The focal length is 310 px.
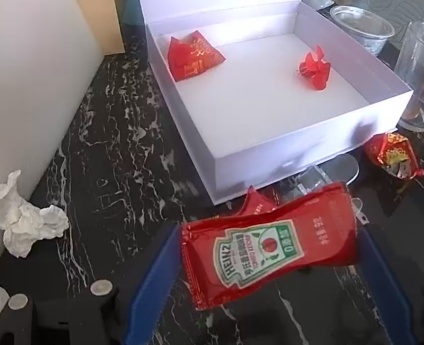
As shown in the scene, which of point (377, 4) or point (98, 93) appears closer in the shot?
point (98, 93)

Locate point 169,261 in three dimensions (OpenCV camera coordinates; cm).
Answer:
(-1.5, 3.1, 10.4)

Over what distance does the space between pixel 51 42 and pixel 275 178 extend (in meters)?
0.27

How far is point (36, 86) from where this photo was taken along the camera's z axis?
0.872 feet

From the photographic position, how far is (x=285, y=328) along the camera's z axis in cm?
19.8

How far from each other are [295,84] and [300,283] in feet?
0.77

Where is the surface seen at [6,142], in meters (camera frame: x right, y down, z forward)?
(-0.183, -0.020, 0.230)

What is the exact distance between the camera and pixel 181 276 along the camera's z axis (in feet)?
0.74

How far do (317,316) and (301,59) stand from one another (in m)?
0.32

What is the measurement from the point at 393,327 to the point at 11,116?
297 mm

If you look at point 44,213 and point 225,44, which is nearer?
point 44,213

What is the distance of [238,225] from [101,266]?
0.522ft

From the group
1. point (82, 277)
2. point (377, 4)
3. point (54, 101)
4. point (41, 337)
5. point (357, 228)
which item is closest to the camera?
point (41, 337)

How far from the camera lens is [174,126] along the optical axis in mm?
316

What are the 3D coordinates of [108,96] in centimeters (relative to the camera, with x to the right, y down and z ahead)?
(-12.5, -8.6, 34.8)

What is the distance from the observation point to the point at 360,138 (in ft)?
0.94

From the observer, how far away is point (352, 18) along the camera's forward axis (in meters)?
0.40

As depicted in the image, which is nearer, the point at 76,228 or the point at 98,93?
the point at 76,228

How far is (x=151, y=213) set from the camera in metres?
0.26

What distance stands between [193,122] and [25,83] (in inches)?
6.80

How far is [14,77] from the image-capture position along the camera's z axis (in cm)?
23.5

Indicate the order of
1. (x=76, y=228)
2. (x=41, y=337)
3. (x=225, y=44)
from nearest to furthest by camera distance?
(x=41, y=337) → (x=76, y=228) → (x=225, y=44)

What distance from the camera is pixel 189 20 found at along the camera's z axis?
13.86 inches
